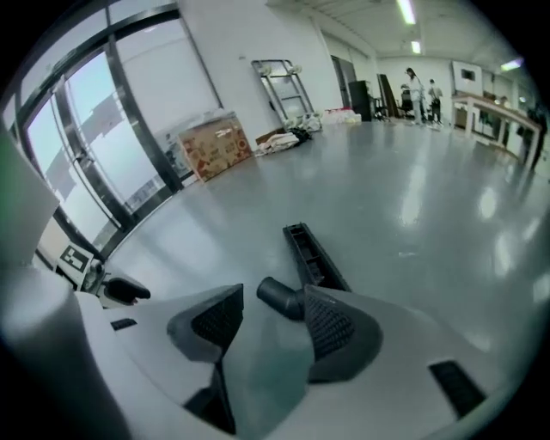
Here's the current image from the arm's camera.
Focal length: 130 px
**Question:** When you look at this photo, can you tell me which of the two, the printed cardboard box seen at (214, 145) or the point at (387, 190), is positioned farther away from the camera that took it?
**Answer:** the printed cardboard box seen at (214, 145)

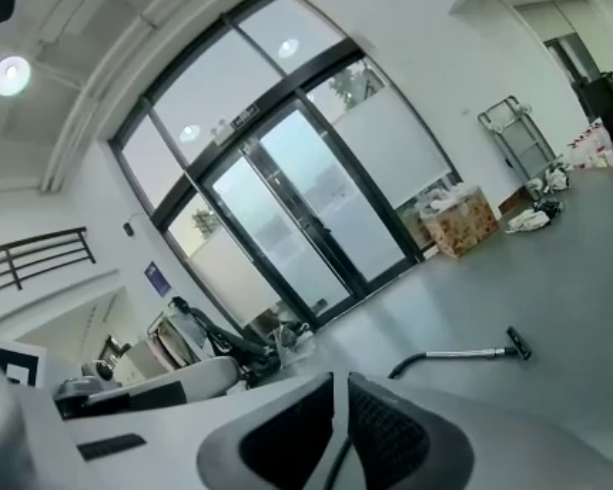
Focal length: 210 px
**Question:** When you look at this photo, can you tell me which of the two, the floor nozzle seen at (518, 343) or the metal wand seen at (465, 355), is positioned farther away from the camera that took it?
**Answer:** the metal wand

